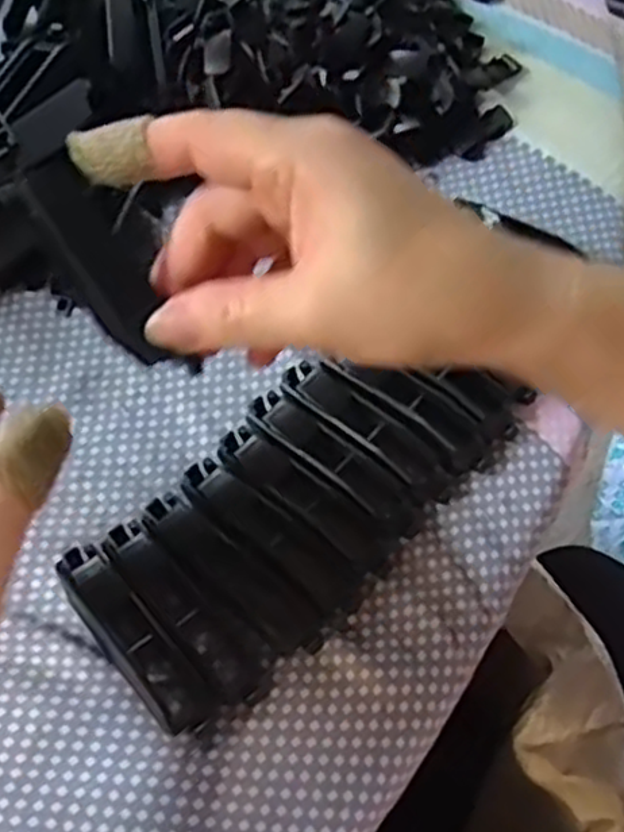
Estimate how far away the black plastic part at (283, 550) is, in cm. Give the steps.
Opposite edges: (190, 467), (358, 605)
Physical size ≈ 7.6 cm
Size in the image = √((358 − 190)² + (605 − 467)²) = 217 px
Focal length ≈ 880 px
Depth = focal length × physical size ÷ size in the image = 880 × 7.6 ÷ 217 = 30.8 cm
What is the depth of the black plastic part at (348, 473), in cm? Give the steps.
Opposite edges: (258, 399), (419, 528)
Physical size ≈ 7.6 cm
Size in the image = √((419 − 258)² + (528 − 399)²) = 206 px
Depth = focal length × physical size ÷ size in the image = 880 × 7.6 ÷ 206 = 32.5 cm
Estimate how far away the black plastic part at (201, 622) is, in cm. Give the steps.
Opposite edges: (119, 525), (259, 693)
Physical size ≈ 7.4 cm
Size in the image = √((259 − 119)² + (693 − 525)²) = 219 px
Depth = focal length × physical size ÷ size in the image = 880 × 7.4 ÷ 219 = 29.7 cm
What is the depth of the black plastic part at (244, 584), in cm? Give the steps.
Opposite edges: (149, 505), (319, 645)
Physical size ≈ 7.6 cm
Size in the image = √((319 − 149)² + (645 − 505)²) = 220 px
Depth = focal length × physical size ÷ size in the image = 880 × 7.6 ÷ 220 = 30.4 cm
